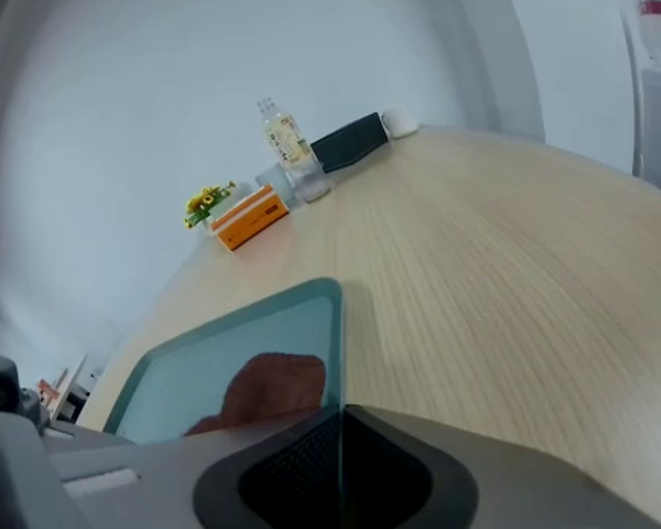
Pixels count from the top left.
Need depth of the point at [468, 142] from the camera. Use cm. 35.9 centimeters
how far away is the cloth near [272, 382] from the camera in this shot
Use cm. 14.0 centimeters
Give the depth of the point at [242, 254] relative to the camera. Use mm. 441 millimeters
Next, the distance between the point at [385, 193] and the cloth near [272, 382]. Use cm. 28.5 centimeters
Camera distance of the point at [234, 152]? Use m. 0.826 meters
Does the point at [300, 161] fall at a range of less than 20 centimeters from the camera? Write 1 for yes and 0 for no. 0
